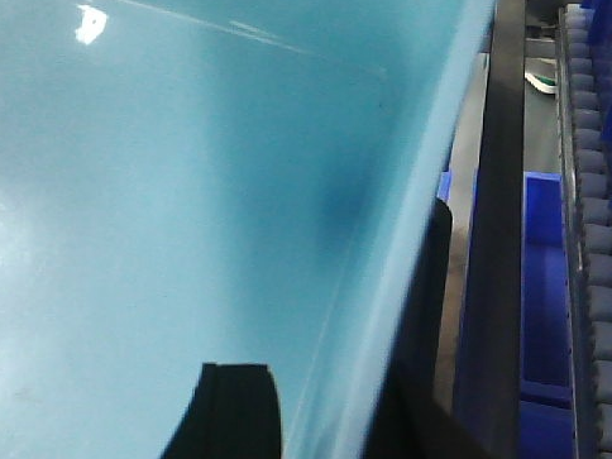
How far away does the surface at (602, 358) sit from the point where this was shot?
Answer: 46.2 cm
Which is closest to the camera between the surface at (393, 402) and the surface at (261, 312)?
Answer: the surface at (393, 402)
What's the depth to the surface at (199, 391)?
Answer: 9.7 cm
